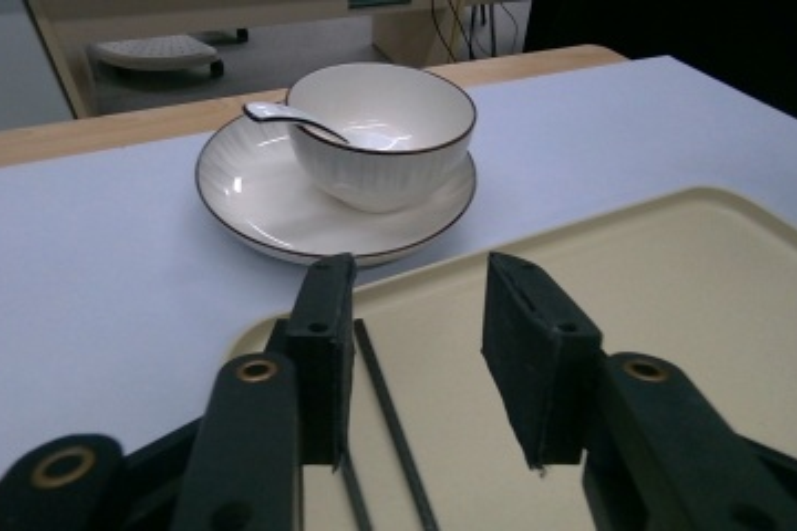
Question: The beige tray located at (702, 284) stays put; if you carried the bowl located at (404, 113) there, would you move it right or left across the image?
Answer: right

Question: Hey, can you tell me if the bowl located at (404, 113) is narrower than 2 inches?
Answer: nope

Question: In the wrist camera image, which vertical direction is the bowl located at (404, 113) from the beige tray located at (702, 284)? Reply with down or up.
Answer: up

